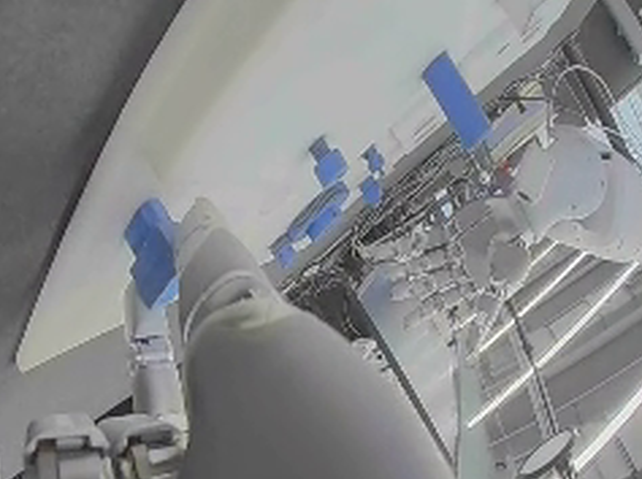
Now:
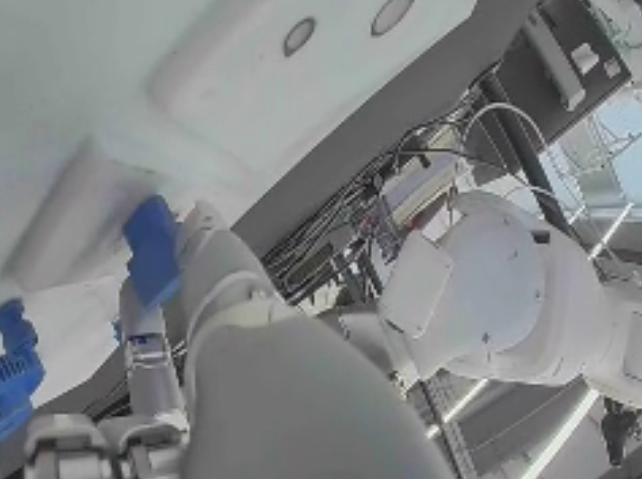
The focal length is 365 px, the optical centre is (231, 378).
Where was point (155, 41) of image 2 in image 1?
[470, 49]
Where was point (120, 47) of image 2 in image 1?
[465, 49]
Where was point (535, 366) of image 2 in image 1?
[606, 240]
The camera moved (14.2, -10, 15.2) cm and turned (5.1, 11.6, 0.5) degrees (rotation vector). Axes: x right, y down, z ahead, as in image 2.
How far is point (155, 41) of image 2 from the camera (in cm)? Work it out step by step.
In image 1: (470, 49)
Lens distortion: too large to triangulate
Estimated depth ≈ 7.5 cm
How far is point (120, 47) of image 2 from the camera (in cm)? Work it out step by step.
In image 1: (465, 49)
Lens distortion: too large to triangulate
Estimated depth ≈ 6.9 cm
